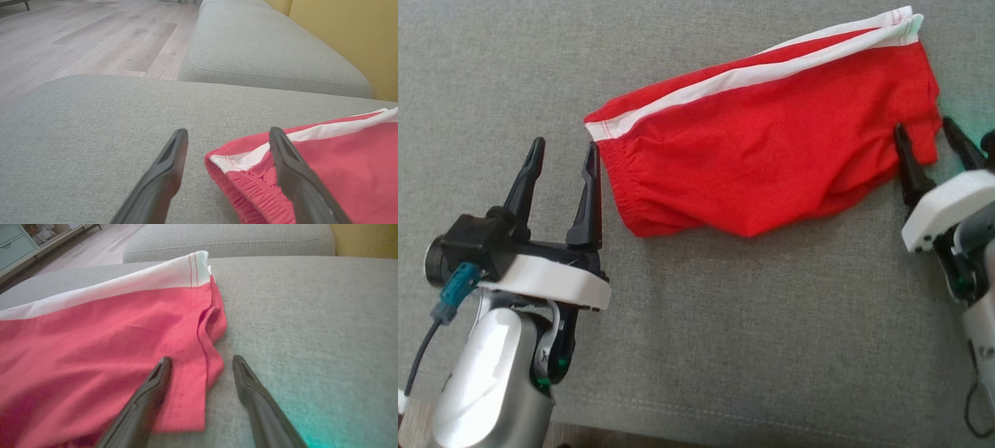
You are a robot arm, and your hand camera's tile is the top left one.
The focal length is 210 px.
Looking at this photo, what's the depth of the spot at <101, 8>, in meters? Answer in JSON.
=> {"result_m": 2.547}
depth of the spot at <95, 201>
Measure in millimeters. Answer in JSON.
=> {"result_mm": 181}
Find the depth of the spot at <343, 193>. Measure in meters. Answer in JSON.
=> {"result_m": 0.160}
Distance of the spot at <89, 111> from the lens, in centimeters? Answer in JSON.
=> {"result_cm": 29.0}
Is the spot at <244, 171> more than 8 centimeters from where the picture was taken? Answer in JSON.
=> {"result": true}
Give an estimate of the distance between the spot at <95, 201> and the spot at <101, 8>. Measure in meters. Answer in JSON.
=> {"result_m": 2.879}
